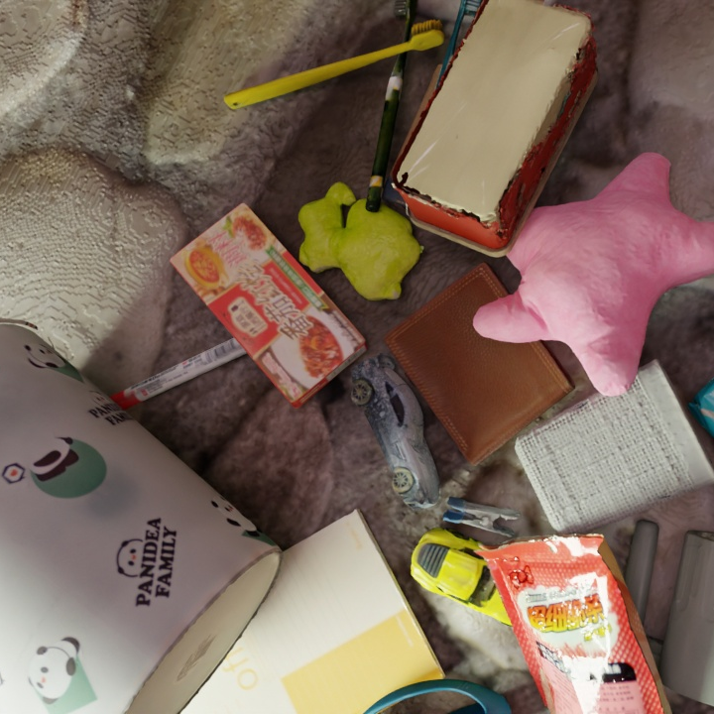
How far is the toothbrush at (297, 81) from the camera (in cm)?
71.0
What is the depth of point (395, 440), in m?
0.66
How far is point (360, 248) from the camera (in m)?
0.69
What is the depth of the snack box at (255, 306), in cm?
70.9
